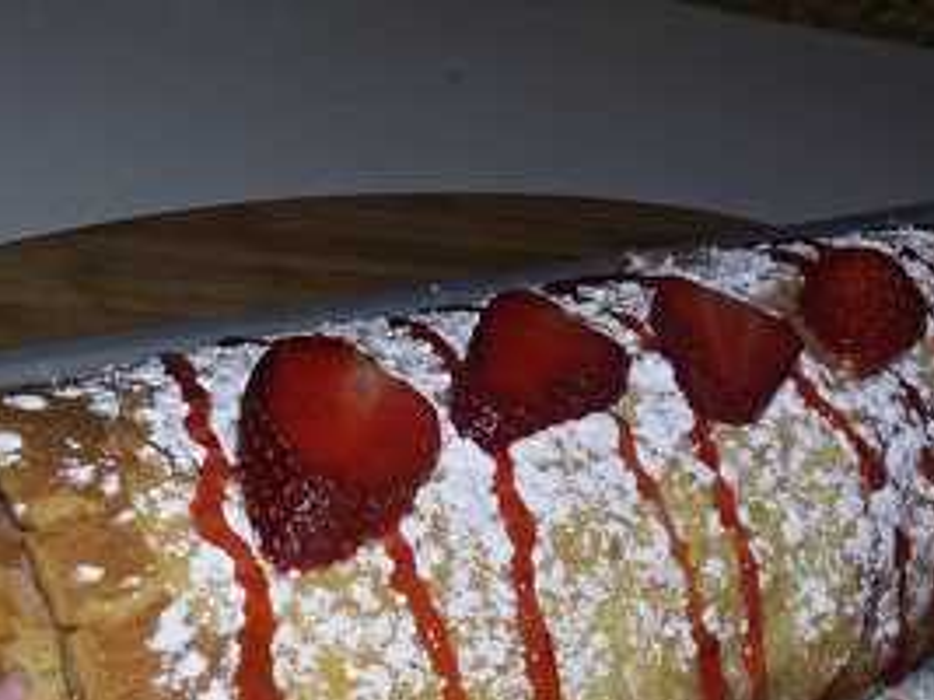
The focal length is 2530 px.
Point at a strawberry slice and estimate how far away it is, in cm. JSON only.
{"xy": [330, 449], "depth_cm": 39.5}
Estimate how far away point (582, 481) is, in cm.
42.7
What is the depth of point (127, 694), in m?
0.38
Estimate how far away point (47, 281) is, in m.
0.50
